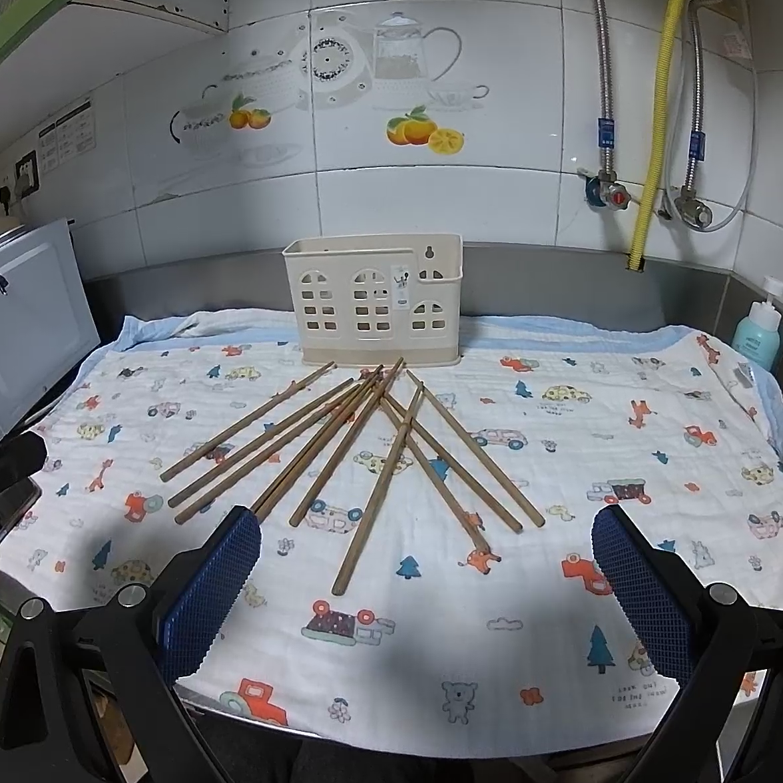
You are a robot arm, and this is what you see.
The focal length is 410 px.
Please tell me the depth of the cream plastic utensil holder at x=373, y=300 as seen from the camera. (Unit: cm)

Around 43.4 cm

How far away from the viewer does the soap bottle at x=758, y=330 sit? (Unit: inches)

Around 15.3 in

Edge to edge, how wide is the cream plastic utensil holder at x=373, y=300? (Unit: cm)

Around 18.8 cm

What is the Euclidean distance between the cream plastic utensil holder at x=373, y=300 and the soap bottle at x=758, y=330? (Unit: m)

Around 0.484 m

